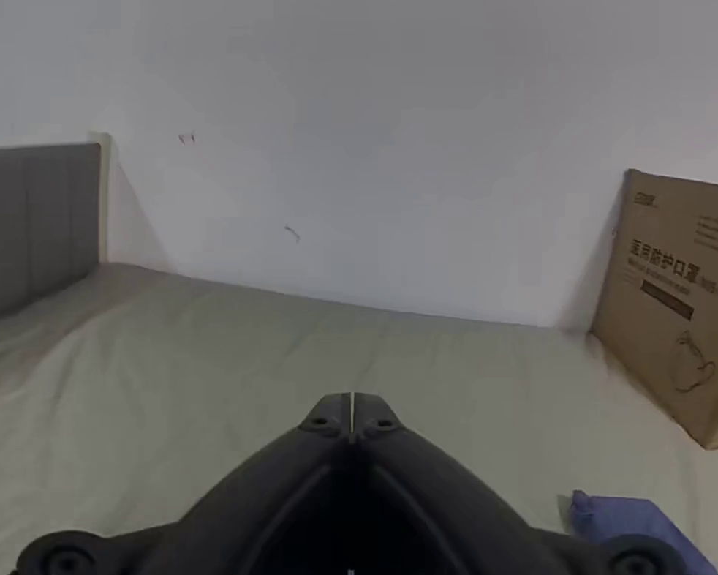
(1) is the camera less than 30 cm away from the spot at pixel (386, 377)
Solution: No
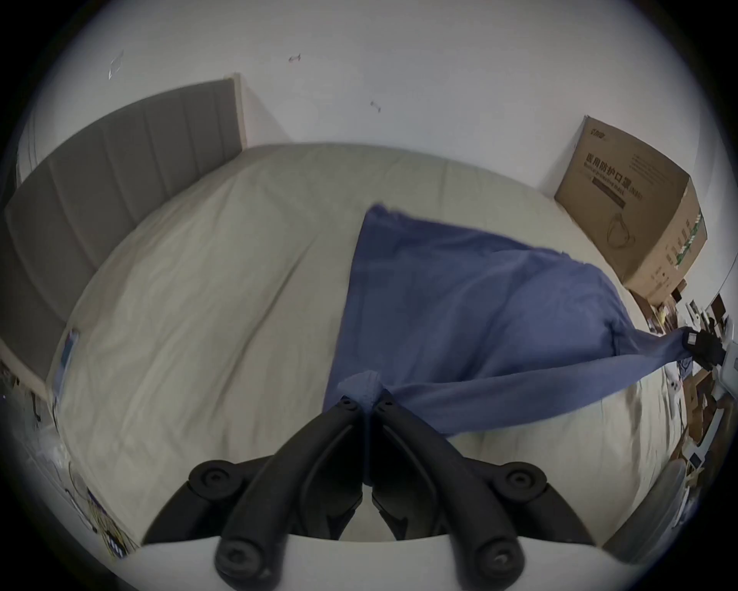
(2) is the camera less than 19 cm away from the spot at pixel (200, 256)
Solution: No
